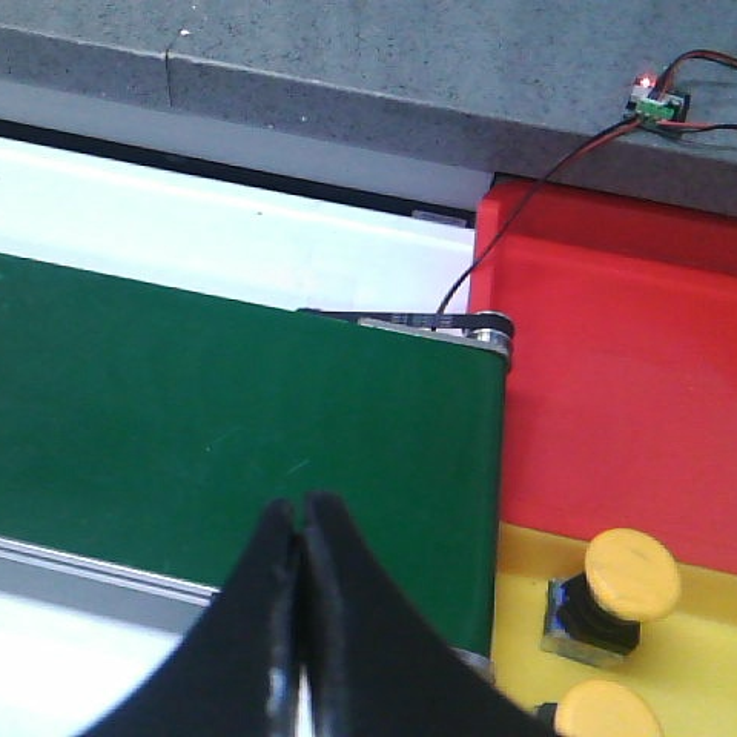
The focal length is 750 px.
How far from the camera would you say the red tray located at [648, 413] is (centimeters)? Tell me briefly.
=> Roughly 44.5 cm.
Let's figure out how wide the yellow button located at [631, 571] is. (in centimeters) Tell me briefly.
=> Around 3.6 cm, I'd say.
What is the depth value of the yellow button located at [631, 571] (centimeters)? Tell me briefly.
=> 30.8 cm from the camera.
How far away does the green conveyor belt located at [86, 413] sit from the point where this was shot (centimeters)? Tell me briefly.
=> 34.6 cm.
